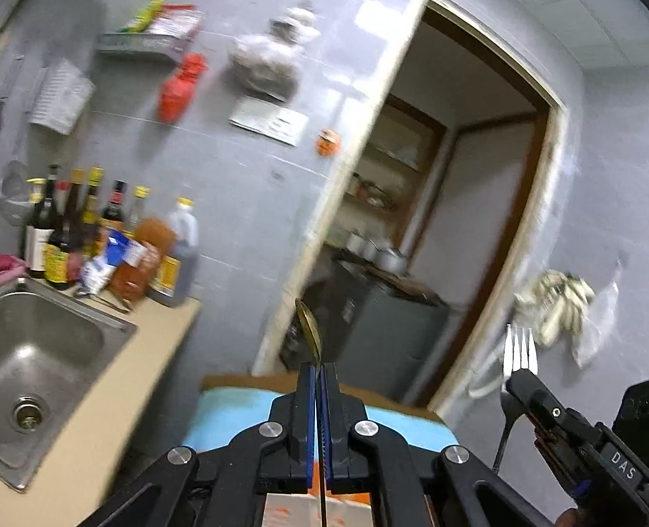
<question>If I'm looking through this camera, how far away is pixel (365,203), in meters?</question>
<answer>2.075 meters</answer>
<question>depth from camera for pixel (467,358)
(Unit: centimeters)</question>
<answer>96.2 centimeters</answer>
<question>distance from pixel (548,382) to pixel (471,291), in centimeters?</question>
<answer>64.2 centimeters</answer>
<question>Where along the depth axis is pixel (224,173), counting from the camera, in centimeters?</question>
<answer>67.0 centimeters</answer>
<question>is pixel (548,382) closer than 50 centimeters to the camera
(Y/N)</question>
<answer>N</answer>
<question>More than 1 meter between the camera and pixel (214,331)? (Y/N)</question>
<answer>N</answer>
